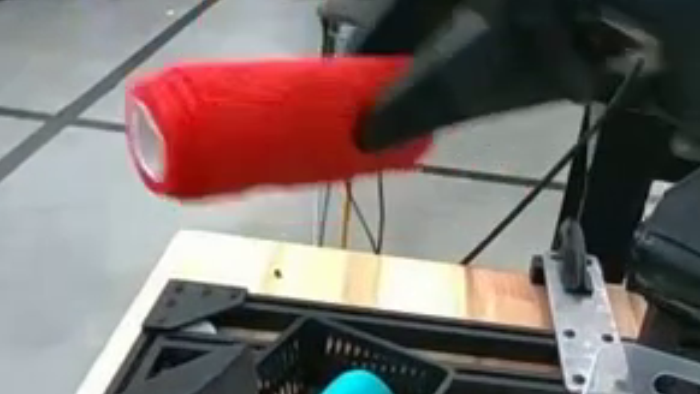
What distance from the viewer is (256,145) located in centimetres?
25.4

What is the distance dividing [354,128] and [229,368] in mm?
179

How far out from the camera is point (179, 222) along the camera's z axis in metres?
2.407

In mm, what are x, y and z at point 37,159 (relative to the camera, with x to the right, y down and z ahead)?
(-999, -117, 2699)

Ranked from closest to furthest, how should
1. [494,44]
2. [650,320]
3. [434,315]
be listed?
[494,44] → [650,320] → [434,315]

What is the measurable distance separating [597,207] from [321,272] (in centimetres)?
24.6

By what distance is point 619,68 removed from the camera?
0.251 metres

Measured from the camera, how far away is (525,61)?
256 mm

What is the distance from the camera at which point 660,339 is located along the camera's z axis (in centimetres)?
51.2

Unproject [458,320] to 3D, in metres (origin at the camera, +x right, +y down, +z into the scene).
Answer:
(0.085, 0.096, 0.594)

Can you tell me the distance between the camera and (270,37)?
157.36 inches

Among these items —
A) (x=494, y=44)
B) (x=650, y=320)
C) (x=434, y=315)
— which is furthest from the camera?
(x=434, y=315)

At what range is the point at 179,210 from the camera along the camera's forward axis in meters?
2.467

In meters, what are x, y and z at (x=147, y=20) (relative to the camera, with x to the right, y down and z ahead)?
(-0.998, -0.891, 4.168)

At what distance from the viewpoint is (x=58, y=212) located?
241.0 cm

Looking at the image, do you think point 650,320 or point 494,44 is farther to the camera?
point 650,320

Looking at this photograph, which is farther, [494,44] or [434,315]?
[434,315]

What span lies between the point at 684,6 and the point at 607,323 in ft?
1.429

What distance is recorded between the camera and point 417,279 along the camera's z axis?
67.1 cm

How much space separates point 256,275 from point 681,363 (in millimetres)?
347

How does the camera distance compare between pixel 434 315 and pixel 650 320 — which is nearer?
pixel 650 320

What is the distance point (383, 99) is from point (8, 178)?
8.360ft

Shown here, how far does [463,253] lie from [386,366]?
5.965ft
